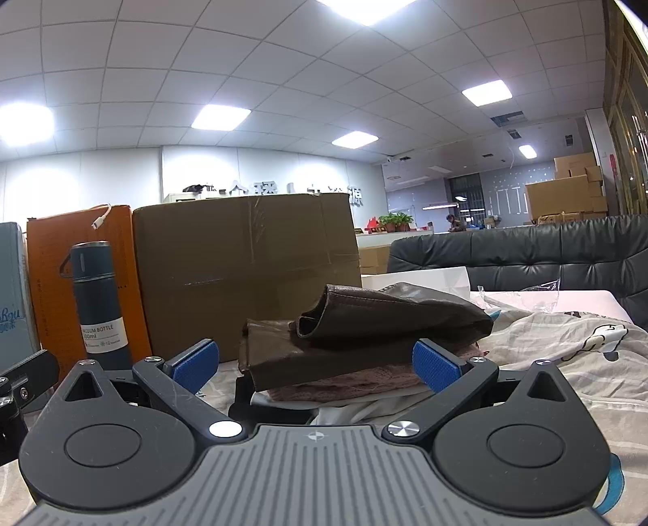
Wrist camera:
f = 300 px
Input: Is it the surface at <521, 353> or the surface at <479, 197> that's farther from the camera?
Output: The surface at <479, 197>.
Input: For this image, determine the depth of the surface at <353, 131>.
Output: 4.16 m.
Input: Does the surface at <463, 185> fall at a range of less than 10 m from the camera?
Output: Yes.
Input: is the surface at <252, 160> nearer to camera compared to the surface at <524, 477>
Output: No.
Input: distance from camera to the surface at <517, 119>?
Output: 3.51 m.
